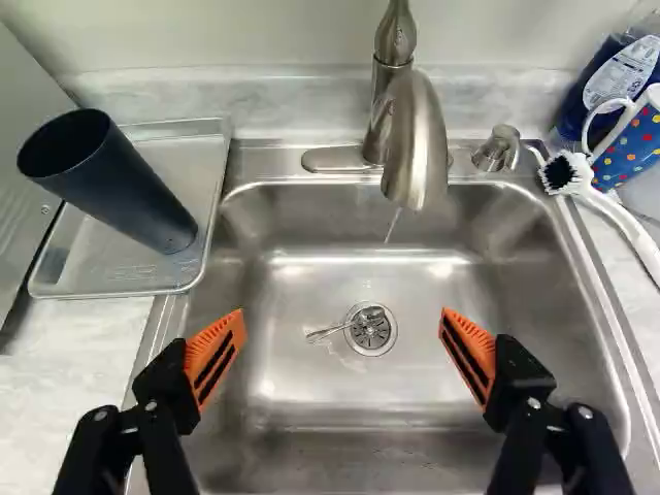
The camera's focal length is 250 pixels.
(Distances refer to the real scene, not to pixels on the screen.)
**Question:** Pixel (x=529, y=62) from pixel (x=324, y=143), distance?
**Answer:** 35.7 cm

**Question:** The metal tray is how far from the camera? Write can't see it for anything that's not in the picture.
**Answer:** 33.5 cm

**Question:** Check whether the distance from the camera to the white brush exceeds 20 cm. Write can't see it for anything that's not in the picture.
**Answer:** Yes

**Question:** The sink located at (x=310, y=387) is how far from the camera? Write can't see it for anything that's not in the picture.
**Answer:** 47.5 cm

